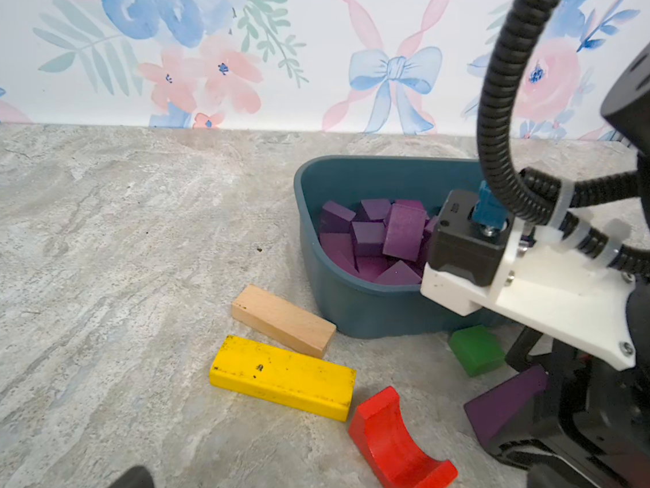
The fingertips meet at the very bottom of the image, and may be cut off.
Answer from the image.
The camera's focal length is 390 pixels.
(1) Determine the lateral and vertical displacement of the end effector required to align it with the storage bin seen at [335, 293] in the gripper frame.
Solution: Move 0.2 in left and 1.9 in down.
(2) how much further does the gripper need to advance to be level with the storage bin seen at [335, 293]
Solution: Roughly 6.3 in ahead of the tips.
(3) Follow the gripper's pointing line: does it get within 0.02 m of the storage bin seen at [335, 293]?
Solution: no
